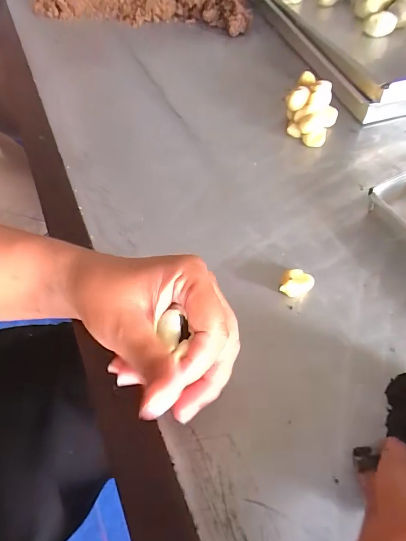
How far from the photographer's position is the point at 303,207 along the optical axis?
1.196ft

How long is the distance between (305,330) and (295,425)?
74mm

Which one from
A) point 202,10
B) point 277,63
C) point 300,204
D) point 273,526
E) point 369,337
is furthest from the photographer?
point 202,10

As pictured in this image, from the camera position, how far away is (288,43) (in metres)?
0.53

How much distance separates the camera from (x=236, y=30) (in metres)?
0.57

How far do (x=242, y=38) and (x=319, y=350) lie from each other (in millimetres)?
540

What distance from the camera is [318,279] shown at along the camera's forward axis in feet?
1.03

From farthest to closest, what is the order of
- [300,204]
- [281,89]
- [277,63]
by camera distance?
[277,63] > [281,89] > [300,204]

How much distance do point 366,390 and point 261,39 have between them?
22.21 inches

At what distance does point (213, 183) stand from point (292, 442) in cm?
25.9

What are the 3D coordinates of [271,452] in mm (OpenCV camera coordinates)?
(45, 121, 234)

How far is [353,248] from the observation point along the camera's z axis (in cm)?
33.1

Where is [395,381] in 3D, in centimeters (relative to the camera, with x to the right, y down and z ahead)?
(14.2, 8.2, 26.0)

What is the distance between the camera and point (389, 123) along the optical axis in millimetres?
438

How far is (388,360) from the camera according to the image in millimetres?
271

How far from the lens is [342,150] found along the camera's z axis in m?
0.41

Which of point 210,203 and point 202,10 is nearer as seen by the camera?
point 210,203

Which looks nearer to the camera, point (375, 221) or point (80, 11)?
point (375, 221)

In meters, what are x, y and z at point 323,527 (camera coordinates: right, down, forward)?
(0.072, 0.153, 0.210)

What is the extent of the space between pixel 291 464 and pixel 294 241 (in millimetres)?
191

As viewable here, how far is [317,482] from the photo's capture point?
0.22 m

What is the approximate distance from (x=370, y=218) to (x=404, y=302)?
3.89 inches
